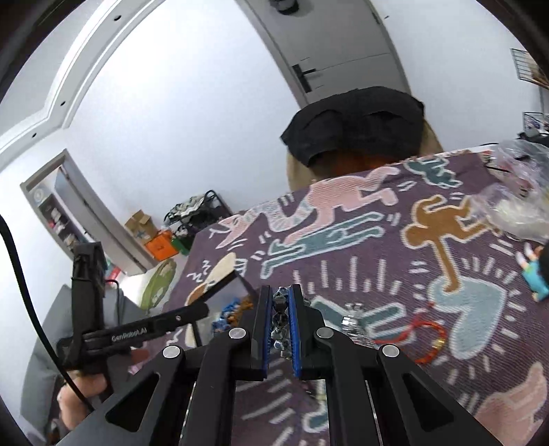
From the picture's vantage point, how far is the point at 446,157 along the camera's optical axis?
34.9 centimetres

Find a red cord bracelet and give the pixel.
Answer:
(424, 341)

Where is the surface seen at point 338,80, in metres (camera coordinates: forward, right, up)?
(1.269, 0.458, 1.060)

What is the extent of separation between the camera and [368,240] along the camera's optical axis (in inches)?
12.63

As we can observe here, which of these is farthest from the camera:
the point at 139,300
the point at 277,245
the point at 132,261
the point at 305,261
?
the point at 132,261

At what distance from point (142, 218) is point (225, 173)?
129.6 cm

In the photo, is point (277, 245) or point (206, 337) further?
point (277, 245)

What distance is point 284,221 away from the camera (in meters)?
0.479

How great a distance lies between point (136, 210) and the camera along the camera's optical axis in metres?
2.293

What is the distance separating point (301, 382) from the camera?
0.648 feet

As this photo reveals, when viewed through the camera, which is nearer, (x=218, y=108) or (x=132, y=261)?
(x=218, y=108)

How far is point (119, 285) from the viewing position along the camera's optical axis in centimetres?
278.9

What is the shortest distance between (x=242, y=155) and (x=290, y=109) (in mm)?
569

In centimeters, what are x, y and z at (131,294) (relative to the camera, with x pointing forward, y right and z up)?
(232.9, -196.3, -94.2)

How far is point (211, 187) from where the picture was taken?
1.992 metres

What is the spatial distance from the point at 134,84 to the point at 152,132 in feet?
1.825

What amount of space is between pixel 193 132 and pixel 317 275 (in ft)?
5.818

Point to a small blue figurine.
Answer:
(535, 276)

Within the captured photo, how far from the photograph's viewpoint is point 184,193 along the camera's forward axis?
81.26 inches
